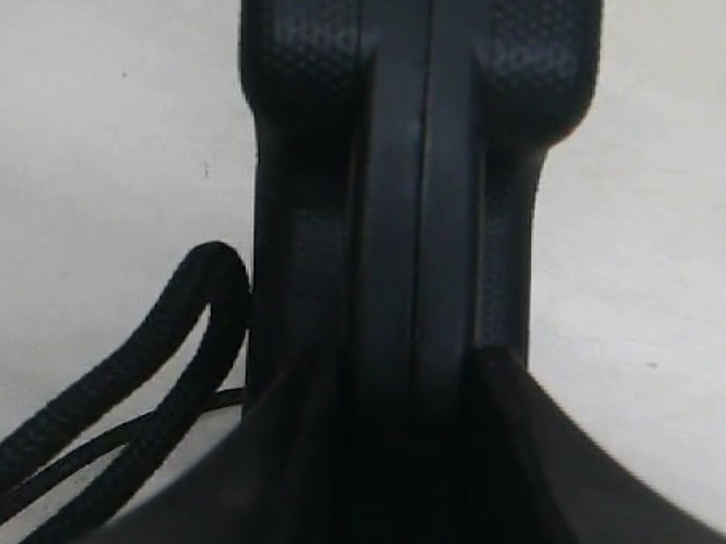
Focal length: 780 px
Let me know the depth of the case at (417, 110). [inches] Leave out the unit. 4
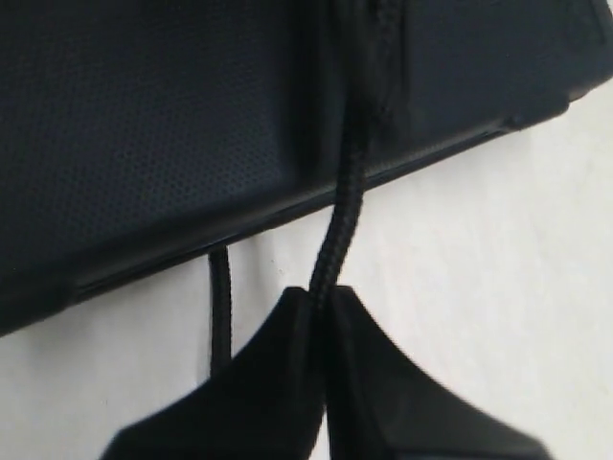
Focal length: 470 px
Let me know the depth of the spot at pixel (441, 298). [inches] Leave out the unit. 8
